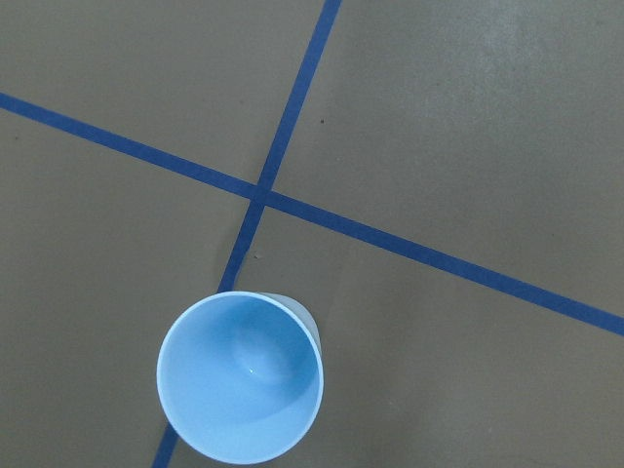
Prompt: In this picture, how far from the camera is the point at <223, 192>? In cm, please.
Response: 29.1 centimeters or so.

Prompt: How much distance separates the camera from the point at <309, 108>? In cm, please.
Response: That's 28.4 centimeters.

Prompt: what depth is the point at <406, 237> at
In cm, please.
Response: It's about 27.7 centimeters away.

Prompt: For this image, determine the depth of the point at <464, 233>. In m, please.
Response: 0.272 meters.

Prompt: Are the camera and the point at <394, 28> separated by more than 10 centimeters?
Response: Yes

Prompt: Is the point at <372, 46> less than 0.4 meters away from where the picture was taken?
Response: Yes

